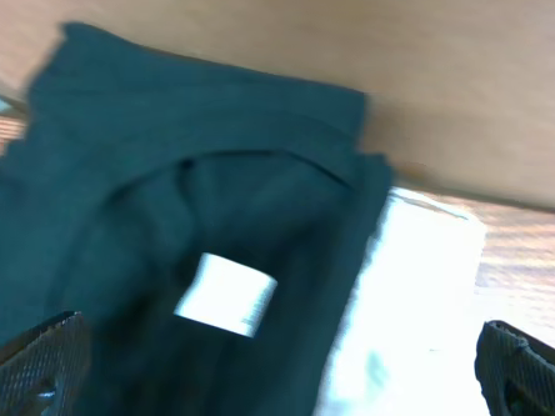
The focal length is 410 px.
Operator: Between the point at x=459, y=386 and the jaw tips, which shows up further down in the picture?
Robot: the point at x=459, y=386
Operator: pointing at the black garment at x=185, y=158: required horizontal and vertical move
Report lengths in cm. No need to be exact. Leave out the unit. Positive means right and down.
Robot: (-5, +0)
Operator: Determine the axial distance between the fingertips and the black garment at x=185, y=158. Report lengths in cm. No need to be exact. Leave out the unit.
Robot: 10
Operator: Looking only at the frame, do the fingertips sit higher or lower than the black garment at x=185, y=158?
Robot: lower
